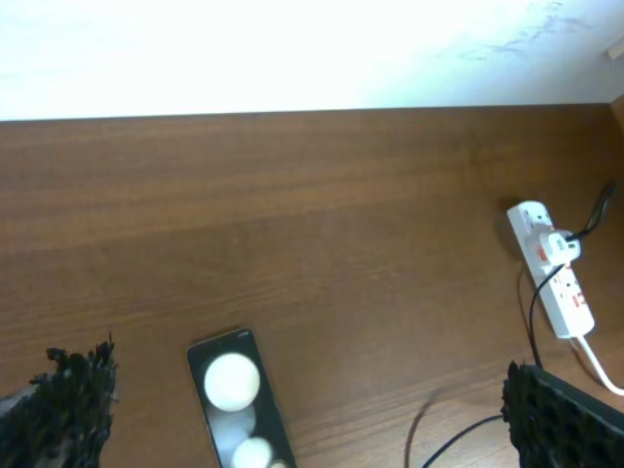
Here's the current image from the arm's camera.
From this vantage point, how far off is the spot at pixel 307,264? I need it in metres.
Approximately 0.514 m.
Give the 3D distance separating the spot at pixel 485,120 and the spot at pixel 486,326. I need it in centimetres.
It's about 36.4 cm.
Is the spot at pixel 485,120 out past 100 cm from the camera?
no
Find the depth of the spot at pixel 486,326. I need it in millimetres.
The spot at pixel 486,326 sits about 571 mm away.
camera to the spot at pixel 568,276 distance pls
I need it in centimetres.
Maybe 61.9 cm.
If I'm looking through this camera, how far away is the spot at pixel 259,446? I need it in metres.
About 0.420 m.
